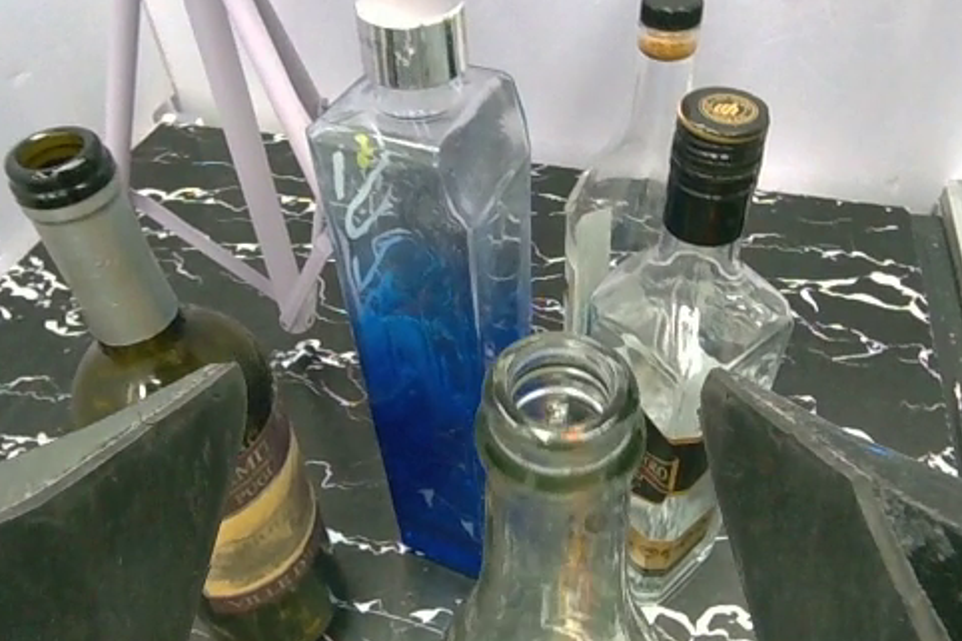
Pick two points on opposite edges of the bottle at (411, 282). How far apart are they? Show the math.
Real size ≈ 7.3 cm
Opposite edges: (346, 296), (530, 259)
Size in the image = √((530 - 346)² + (296 - 259)²) = 188 px
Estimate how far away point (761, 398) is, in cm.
12.2
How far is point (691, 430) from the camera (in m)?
0.30
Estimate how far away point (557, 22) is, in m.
0.63
